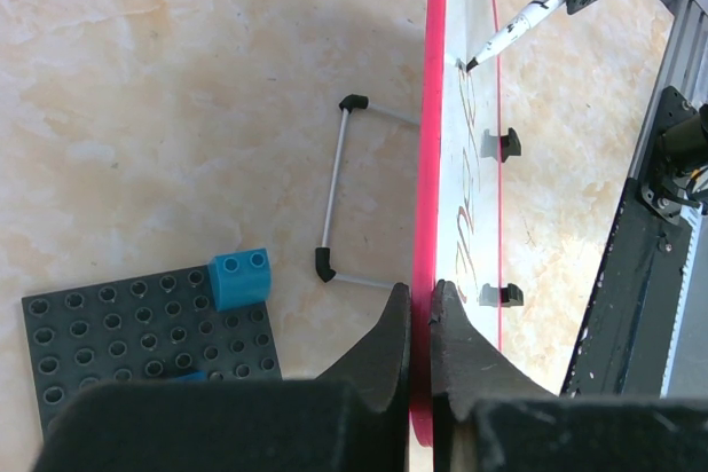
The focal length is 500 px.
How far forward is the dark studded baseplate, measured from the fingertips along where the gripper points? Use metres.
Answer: Something like 0.062 m.
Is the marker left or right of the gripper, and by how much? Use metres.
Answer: Something like 0.057 m right.
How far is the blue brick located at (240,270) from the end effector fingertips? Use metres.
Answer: 0.186 m in a straight line.
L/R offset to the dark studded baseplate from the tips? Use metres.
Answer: For the dark studded baseplate: 0.170 m left.
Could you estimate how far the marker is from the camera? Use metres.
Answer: It's about 0.224 m away.
